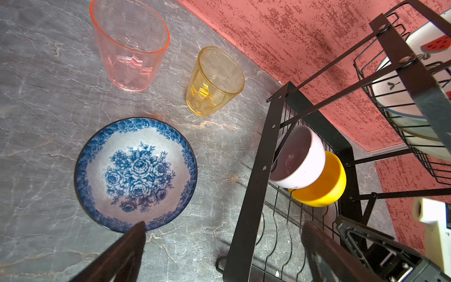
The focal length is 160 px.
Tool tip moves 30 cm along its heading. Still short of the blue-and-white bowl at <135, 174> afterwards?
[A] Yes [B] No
[B]
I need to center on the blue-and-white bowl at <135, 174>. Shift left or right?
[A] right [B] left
[B]
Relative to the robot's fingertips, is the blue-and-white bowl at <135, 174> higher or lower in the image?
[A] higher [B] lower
[A]
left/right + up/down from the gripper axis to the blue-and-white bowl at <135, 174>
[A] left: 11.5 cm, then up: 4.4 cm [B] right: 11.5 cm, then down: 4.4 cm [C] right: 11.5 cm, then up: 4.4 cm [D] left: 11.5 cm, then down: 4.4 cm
[D]
